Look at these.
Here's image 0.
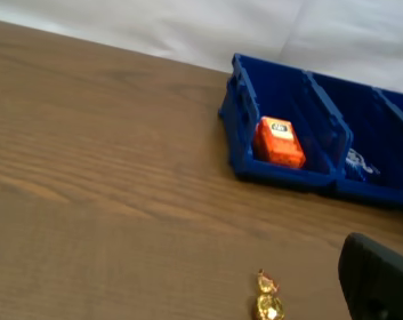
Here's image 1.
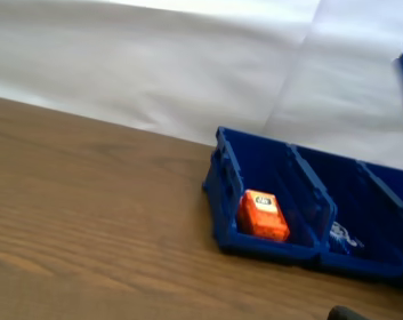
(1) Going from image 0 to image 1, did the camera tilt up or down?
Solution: Up
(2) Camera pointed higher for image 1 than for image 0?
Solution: Yes
